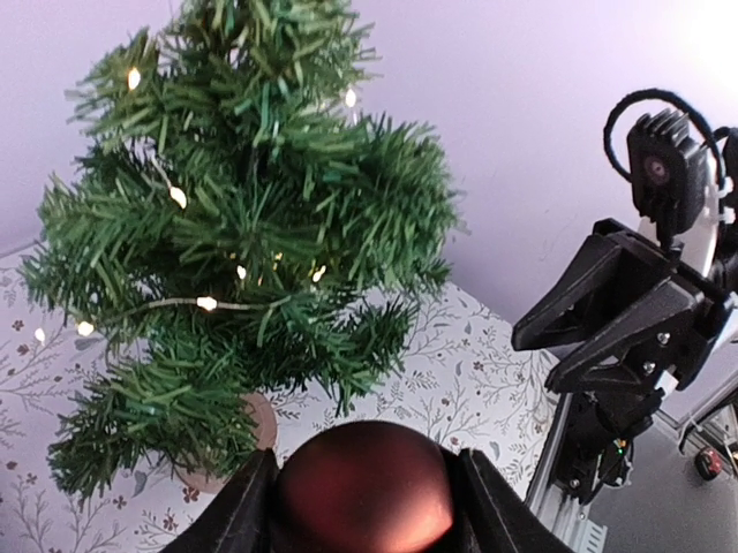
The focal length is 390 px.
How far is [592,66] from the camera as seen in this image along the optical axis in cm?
47.8

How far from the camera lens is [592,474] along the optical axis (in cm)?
42.9

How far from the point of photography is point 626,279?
185mm

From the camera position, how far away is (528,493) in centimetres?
39.8

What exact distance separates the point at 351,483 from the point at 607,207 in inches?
24.98

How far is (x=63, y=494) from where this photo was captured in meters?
0.24

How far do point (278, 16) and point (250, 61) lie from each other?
0.02 m

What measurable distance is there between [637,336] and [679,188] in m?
0.07

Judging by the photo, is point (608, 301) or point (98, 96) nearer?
point (98, 96)

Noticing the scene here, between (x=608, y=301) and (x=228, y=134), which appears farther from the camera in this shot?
(x=608, y=301)

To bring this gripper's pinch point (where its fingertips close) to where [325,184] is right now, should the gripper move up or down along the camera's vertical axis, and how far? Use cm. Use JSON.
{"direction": "up", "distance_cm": 8.3}

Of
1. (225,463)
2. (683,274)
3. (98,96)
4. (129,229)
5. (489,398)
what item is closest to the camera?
(98,96)

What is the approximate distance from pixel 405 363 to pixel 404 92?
18.98 inches

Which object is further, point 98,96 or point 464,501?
point 98,96

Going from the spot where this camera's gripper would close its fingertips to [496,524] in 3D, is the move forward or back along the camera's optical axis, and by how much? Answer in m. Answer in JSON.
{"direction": "back", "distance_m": 0.032}

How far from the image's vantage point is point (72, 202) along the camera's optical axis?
5.12 inches

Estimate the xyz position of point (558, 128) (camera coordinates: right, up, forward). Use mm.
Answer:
(308, 228, 547)

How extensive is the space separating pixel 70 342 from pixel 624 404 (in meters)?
0.66

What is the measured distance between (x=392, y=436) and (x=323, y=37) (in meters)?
0.13

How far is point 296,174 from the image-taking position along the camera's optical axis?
14.0 cm

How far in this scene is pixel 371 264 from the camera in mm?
140

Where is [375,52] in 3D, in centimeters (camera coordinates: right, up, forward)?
(1.9, 41.9, 67.3)

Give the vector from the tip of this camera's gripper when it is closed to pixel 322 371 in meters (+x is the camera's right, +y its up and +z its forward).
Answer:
(-0.023, -0.001, 0.106)

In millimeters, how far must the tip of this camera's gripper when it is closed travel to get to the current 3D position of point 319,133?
112

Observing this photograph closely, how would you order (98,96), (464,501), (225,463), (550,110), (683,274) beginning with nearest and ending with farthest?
1. (464,501)
2. (98,96)
3. (683,274)
4. (225,463)
5. (550,110)

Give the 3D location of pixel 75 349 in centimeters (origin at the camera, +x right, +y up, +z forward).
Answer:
(-32.6, -8.8, 35.4)

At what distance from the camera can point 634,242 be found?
0.19m
